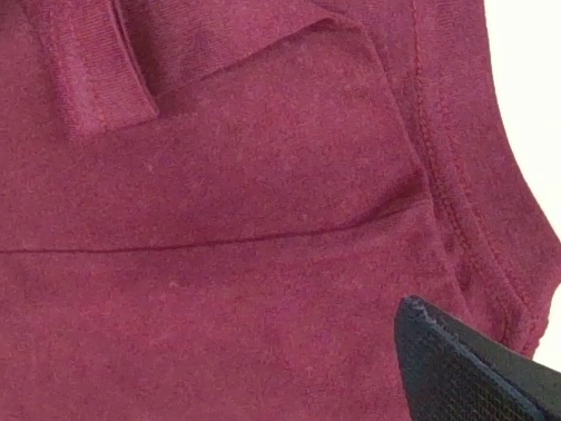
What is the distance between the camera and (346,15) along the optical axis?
0.217 m

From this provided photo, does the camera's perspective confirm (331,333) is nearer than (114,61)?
No

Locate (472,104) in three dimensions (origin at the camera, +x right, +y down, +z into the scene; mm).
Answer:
(58, -32, 228)

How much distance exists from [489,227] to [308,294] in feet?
0.199

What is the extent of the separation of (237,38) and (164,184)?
0.049 meters

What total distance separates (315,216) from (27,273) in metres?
0.092

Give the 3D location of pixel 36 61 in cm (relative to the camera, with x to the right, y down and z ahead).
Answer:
(-7.1, -4.3, 20.6)

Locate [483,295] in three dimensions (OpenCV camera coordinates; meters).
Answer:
(0.065, 0.028, 0.243)

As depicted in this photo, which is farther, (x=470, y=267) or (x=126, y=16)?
(x=470, y=267)

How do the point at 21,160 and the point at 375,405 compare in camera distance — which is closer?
the point at 21,160

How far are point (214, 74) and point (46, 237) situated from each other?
0.072 metres

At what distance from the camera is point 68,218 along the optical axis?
0.218 metres

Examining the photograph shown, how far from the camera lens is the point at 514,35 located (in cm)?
22.7

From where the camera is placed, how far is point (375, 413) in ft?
0.811

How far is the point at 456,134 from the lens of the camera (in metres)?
0.229

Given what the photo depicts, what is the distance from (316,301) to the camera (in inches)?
9.23

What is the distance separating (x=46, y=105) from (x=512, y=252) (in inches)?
6.01

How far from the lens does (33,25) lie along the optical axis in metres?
0.203

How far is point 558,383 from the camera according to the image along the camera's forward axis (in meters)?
0.101

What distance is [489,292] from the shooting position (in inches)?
9.57

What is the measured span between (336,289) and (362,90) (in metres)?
0.062
